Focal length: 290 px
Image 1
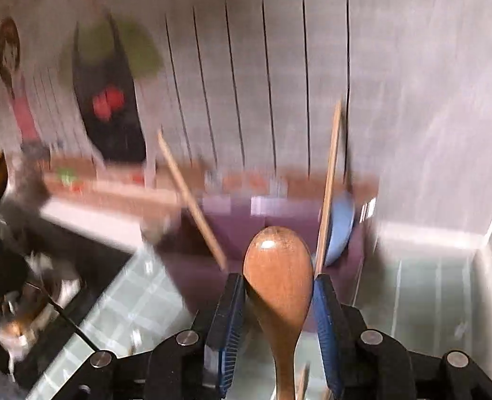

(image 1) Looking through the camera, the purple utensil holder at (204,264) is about 247 mm away.
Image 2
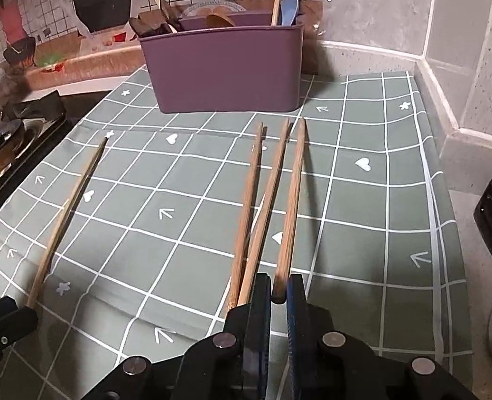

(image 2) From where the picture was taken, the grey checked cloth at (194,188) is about 251 mm away.
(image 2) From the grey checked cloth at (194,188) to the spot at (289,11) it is 232 mm.
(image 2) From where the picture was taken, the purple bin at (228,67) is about 297 mm away.
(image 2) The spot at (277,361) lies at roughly 143 mm from the camera.
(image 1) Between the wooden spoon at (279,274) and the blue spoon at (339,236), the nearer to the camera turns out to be the wooden spoon.
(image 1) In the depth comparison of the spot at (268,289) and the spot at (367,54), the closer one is the spot at (268,289).
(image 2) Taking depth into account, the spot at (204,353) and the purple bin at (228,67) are 293 mm apart.
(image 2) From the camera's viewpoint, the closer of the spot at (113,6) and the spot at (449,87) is the spot at (449,87).
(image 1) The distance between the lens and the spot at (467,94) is 197 mm.
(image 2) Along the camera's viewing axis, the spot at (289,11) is 289 mm out.
